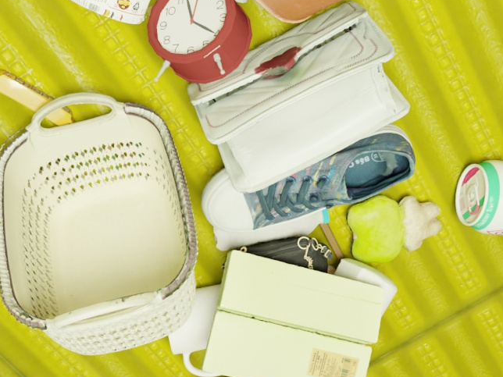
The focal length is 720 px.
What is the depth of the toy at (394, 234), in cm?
87.4
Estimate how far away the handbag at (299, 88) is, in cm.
72.1
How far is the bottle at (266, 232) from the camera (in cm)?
84.4
